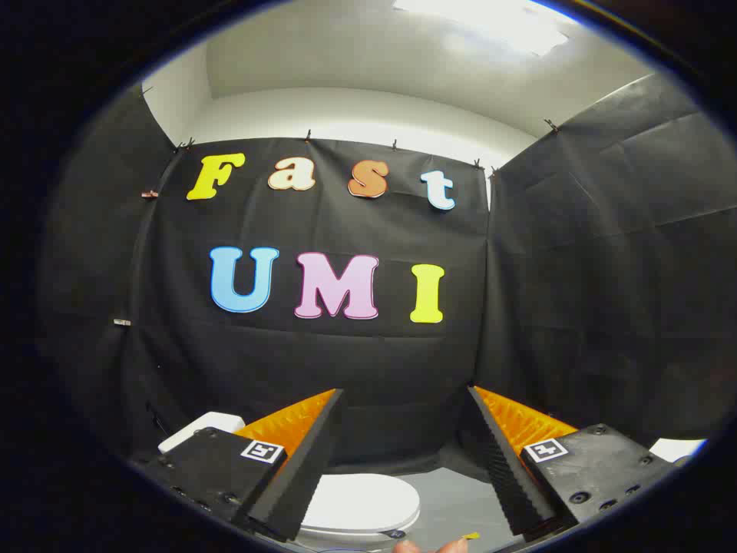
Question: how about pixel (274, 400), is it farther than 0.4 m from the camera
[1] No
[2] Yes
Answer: 2

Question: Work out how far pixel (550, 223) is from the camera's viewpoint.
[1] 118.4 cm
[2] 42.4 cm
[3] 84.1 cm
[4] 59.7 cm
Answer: 3

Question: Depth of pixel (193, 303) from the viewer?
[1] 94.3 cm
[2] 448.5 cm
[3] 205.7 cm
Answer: 1

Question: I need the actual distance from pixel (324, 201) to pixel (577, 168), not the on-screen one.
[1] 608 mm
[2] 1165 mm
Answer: 2

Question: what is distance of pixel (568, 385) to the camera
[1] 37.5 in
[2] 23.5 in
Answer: 2

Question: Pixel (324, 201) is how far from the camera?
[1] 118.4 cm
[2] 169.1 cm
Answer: 1

